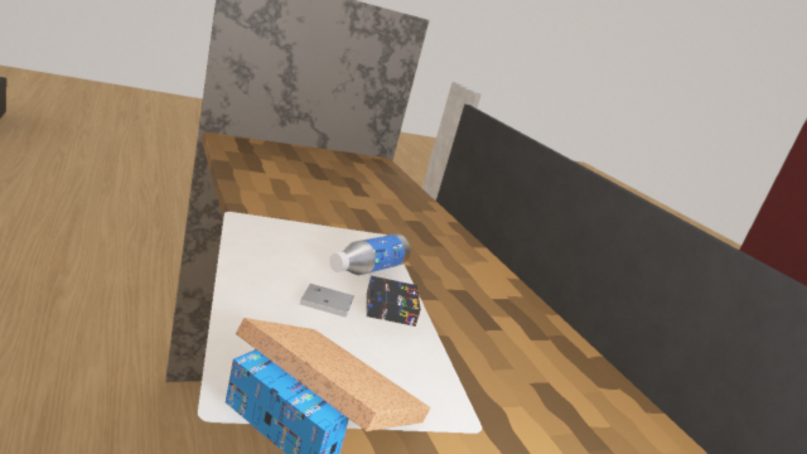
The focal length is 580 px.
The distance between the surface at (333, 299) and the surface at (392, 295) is 8.4cm.
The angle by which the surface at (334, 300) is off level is 1°.
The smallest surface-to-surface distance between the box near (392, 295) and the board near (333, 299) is 2.0cm.
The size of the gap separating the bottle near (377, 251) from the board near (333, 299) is 4.3cm.
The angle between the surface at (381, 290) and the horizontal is 0°.
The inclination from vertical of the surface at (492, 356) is 90°.
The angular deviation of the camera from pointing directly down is 69°.
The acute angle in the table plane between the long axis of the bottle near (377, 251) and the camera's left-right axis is 48°.
